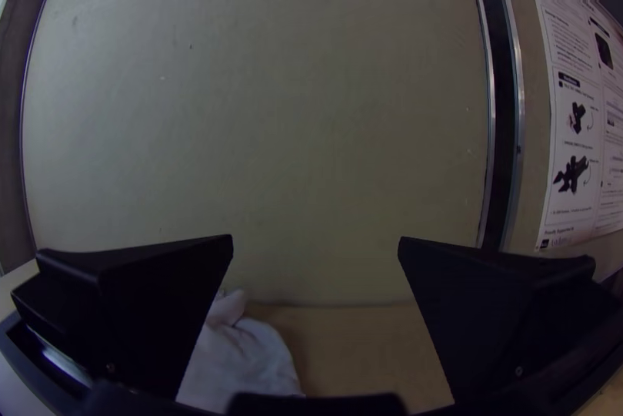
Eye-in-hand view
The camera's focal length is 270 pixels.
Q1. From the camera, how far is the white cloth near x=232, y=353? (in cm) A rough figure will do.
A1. Maybe 36 cm.

